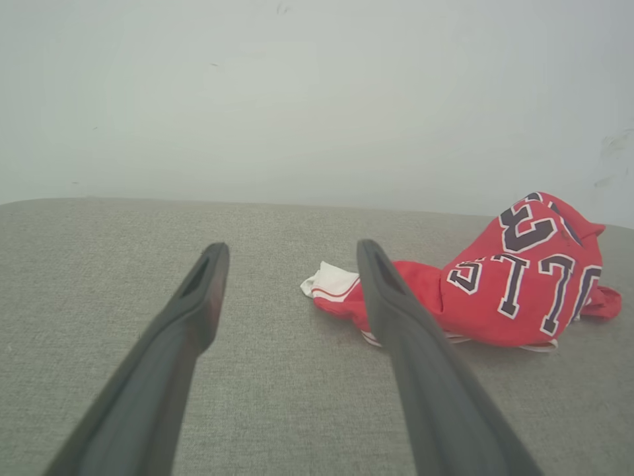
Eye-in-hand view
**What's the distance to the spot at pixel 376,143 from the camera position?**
approximately 0.615 m

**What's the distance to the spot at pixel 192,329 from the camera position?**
approximately 0.074 m

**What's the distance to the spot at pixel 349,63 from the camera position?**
approximately 0.535 m

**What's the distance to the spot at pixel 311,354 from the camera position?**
approximately 0.246 m

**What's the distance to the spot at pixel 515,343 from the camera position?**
approximately 0.231 m

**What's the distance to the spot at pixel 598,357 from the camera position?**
approximately 0.279 m

